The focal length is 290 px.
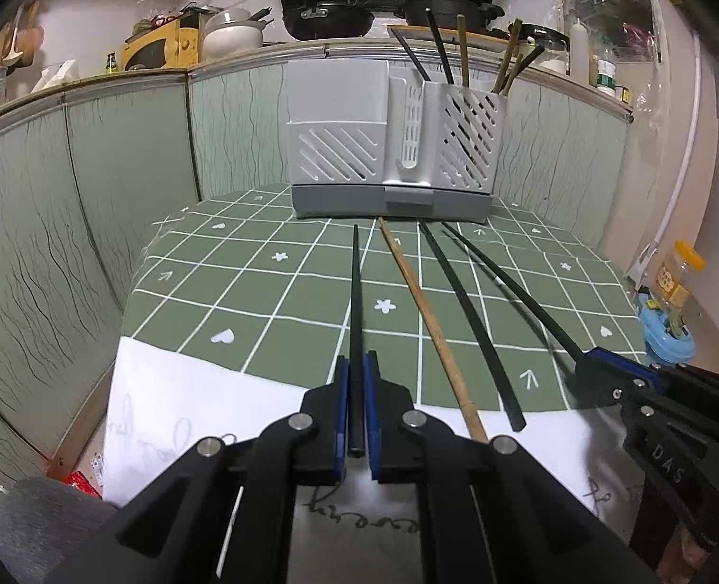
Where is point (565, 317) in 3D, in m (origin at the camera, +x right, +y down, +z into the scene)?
(0.169, 0.020, 0.195)

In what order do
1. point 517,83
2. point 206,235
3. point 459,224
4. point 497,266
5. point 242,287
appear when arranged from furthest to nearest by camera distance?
point 517,83 → point 459,224 → point 206,235 → point 497,266 → point 242,287

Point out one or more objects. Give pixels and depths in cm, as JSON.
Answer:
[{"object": "brown wooden chopstick", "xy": [423, 311], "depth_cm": 19.2}, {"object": "green checked tablecloth", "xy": [267, 282], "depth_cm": 21.7}, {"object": "grey slotted plastic utensil holder", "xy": [390, 140], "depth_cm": 27.7}, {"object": "white cloth", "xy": [172, 396], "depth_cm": 12.9}]

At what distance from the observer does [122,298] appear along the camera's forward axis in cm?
57.3

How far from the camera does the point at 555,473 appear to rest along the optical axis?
99 millimetres

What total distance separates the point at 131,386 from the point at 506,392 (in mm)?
221

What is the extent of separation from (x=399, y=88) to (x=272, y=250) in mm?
207

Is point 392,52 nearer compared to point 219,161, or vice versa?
point 392,52

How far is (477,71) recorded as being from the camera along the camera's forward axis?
1.701ft

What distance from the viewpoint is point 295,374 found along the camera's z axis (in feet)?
0.497

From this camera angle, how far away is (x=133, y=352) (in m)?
0.150

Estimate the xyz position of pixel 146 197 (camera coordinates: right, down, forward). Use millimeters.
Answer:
(-579, -259, 608)

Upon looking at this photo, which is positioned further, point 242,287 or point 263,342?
point 242,287

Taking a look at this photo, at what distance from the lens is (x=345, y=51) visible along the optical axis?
0.546 m

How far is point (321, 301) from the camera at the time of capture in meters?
0.202

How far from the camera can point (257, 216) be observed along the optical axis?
32.1 centimetres

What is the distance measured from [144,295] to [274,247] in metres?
0.129

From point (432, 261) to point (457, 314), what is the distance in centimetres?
7.1
